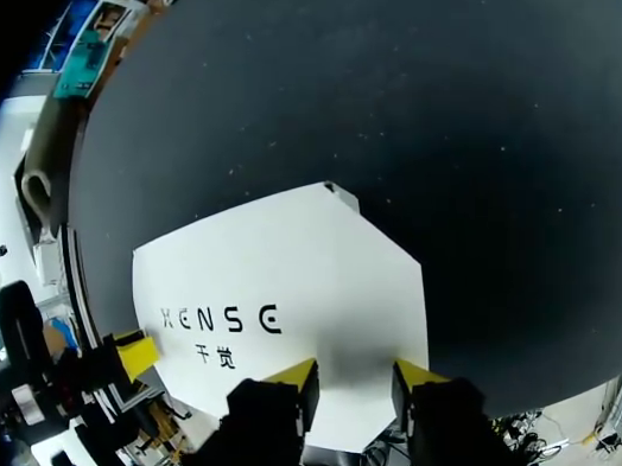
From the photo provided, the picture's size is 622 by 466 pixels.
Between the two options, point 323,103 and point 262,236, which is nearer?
point 262,236

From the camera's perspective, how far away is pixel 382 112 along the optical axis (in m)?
0.14

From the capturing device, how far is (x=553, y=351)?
9.1cm

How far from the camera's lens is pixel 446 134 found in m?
0.12

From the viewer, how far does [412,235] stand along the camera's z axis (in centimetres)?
13.3

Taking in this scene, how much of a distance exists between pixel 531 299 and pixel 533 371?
58 millimetres

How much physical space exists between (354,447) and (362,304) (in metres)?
0.10

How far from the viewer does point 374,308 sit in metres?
0.10

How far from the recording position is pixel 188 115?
211 mm

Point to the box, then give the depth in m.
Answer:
(278, 270), 0.122 m

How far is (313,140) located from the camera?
0.512 ft

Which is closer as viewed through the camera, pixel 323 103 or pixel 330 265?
pixel 330 265

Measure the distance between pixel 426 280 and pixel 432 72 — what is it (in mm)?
134

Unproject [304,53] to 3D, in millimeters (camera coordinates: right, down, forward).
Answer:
(-12, -140, 157)

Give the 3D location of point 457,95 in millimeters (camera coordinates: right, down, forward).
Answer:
(84, -89, 117)

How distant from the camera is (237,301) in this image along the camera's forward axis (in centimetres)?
13.5

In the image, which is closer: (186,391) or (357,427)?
(357,427)

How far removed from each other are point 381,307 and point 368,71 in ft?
0.48
